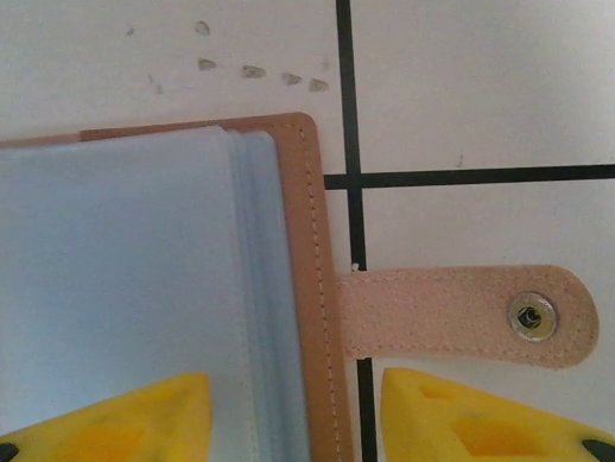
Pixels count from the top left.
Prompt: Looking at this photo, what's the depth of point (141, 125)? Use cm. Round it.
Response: 12 centimetres

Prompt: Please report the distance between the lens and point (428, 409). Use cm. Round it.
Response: 7 centimetres

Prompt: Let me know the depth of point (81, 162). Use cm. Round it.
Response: 11 centimetres

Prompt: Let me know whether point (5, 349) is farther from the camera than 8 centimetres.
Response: Yes

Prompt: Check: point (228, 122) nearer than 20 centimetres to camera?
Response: Yes

